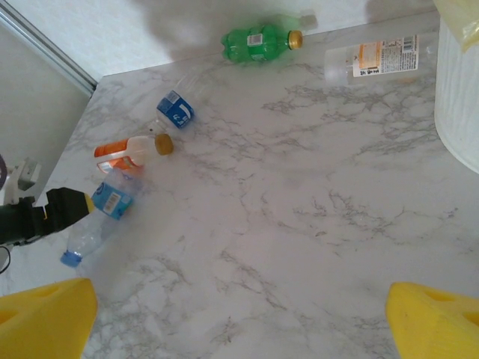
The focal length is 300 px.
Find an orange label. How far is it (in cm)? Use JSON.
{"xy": [118, 146], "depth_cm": 58.1}
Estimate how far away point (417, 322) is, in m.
0.08
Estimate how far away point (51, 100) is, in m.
0.81
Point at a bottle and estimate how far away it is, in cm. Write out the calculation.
Location: (263, 43)
Opposite edges: (224, 47), (302, 38)
Size in pixels = √((302 − 224)² + (47 − 38)²) = 79 px
Actual size ≈ 15.5 cm
Distance = focal length × actual size / size in pixels = 300 × 15.5 / 79 = 58.9 cm
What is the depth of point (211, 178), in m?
0.51
